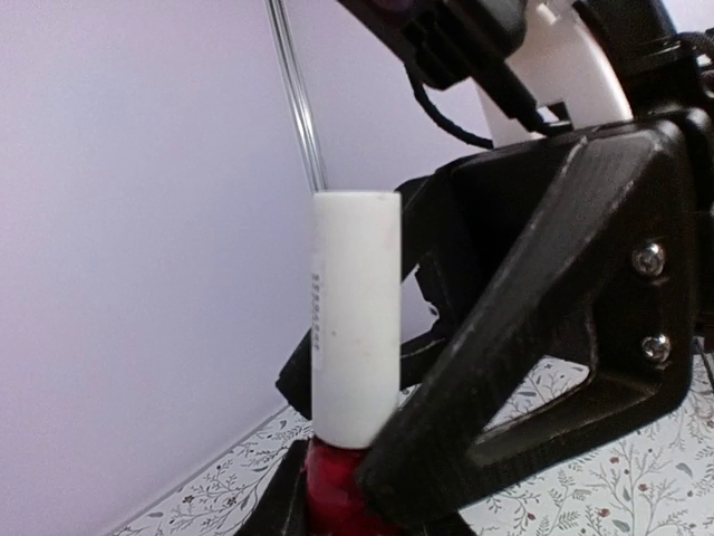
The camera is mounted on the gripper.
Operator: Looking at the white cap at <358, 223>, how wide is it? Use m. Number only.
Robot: 0.014
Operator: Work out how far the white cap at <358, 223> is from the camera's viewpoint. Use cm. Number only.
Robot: 5.7
